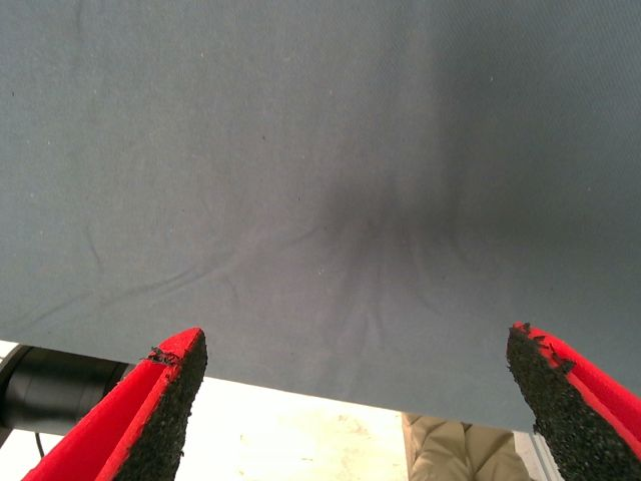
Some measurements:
Camera-to-point at (615, 438) range? Roughly is fine.
65 mm
From the point at (183, 216), how far is the point at (400, 181)? Roughly is fine.
112 mm
Is the point at (157, 220) set back farther from the camera than the point at (351, 395)? True or false?
false
